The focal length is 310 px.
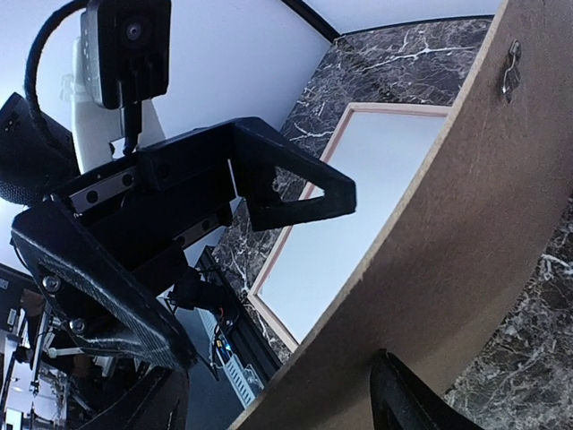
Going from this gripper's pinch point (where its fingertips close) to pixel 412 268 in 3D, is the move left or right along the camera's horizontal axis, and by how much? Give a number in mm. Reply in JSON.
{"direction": "right", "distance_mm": 37}

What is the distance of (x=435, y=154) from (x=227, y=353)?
2.016 feet

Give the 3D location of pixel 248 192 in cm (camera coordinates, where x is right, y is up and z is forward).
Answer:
(-1.8, 1.4, 17.8)

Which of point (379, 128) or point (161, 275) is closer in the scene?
point (161, 275)

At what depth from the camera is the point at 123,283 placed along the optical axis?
74mm

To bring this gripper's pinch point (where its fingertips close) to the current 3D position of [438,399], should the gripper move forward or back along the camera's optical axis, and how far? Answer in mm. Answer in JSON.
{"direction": "back", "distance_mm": 34}

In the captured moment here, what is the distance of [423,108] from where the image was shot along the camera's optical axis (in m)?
0.425

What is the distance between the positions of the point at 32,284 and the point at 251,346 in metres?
0.627

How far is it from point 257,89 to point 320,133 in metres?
0.251

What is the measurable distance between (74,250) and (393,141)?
475mm

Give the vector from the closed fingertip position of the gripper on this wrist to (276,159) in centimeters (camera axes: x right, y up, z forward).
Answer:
(-0.2, 7.9, 5.7)

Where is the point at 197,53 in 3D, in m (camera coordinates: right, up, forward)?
(-0.201, 0.401, 0.670)

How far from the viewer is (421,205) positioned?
0.070 m

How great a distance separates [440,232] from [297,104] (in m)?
0.750

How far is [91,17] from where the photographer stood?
3.39 inches

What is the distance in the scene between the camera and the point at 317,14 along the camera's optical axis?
74.3 cm

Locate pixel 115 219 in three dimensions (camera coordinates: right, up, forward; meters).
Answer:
(-0.078, -0.002, 0.133)

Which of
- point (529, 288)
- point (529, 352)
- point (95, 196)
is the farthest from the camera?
point (529, 288)

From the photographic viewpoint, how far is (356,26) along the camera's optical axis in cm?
69.0

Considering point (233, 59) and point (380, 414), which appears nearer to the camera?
point (380, 414)

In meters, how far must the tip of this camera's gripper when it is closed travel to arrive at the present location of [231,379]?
0.533

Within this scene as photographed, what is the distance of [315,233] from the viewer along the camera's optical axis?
52.3cm

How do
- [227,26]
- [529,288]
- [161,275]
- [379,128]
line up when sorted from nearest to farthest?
[161,275], [529,288], [379,128], [227,26]

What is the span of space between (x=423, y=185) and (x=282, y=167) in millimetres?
89

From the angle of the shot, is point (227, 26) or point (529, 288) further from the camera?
point (227, 26)

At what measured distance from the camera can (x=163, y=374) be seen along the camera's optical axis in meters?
0.077

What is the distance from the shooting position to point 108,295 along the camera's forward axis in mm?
72
